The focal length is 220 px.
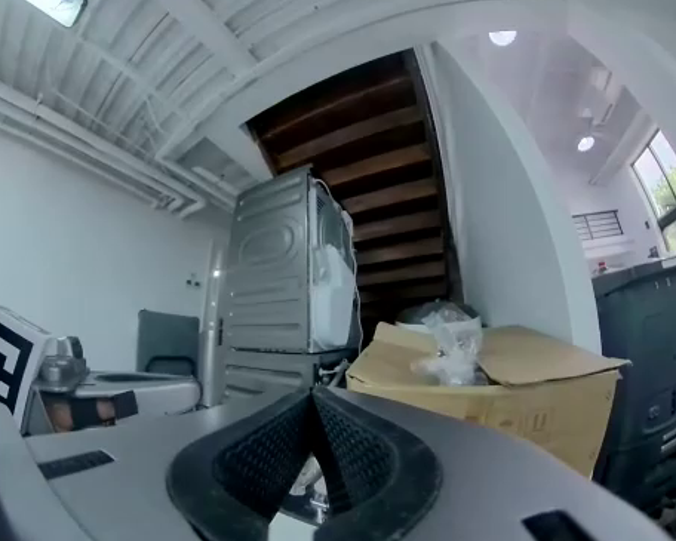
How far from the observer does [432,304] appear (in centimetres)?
129.0

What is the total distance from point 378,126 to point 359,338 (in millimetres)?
1403

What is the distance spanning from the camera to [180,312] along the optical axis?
6.695ft

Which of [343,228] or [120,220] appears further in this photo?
[120,220]

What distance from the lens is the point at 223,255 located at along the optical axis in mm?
2706

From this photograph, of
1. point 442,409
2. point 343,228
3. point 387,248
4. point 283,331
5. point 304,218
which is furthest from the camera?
point 387,248

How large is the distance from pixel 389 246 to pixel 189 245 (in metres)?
2.222

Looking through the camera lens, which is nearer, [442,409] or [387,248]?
[442,409]

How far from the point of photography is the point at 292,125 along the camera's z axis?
147.0cm

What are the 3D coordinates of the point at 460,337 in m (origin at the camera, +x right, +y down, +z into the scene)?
(0.288, 0.155, 0.486)

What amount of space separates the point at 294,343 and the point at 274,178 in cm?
79.5

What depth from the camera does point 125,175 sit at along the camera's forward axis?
1.485 m

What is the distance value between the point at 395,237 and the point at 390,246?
0.328ft

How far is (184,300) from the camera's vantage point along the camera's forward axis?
212.3cm

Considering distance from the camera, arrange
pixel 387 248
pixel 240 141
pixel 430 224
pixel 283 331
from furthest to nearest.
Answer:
pixel 387 248, pixel 430 224, pixel 240 141, pixel 283 331

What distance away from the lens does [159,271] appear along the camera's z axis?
6.209ft

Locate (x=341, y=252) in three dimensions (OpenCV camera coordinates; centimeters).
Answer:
(1.9, -8.9, 112.4)

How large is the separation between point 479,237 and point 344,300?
3.326 feet

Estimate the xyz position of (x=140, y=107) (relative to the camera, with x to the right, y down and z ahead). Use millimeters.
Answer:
(-1572, -1343, 1182)

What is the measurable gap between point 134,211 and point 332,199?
6.715 ft

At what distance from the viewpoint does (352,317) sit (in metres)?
1.045

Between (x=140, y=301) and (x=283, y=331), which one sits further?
(x=140, y=301)

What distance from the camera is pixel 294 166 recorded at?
5.584 feet
